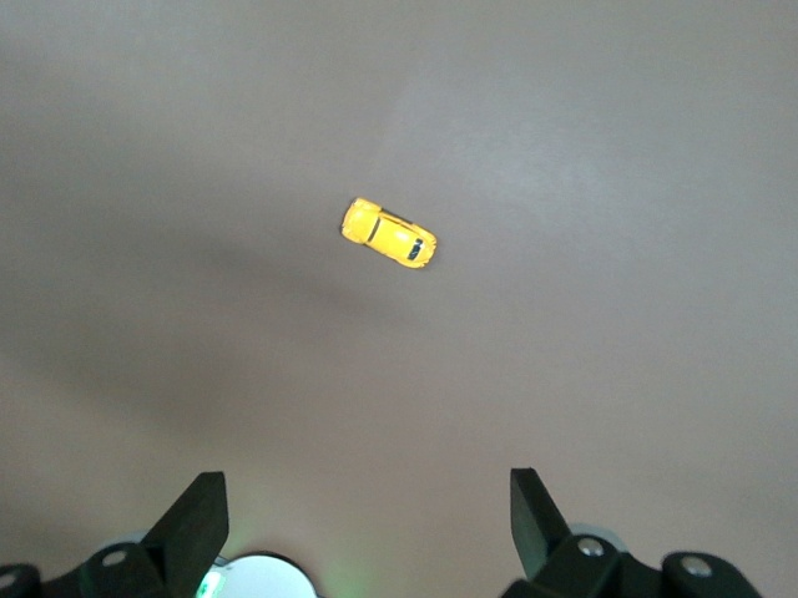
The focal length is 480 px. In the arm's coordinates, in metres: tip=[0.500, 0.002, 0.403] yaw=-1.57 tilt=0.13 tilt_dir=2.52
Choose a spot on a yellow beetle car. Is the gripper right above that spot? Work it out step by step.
Yellow beetle car: pixel (369, 224)
Where the gripper would land: (415, 274)
Offset right in the picture: about -0.047 m
Offset up in the picture: about 0.060 m
Picture right, in the arm's axes = (cos(yaw), sin(yaw)) = (cos(-1.57), sin(-1.57)) = (0.001, -1.000)
Picture up, in the arm's axes = (-sin(yaw), cos(yaw)) = (1.000, 0.001)
Move = offset right * picture right + offset up * picture up = -0.047 * (0.001, -1.000) + 0.060 * (1.000, 0.001) = (0.060, 0.047) m
Goal = tip + move = (0.500, 0.002) + (0.060, 0.047) = (0.560, 0.049) m
Distance to move = sqrt(0.060^2 + 0.047^2) = 0.076 m
Lined up (within 0.02 m)? 0.076 >= 0.02, so no
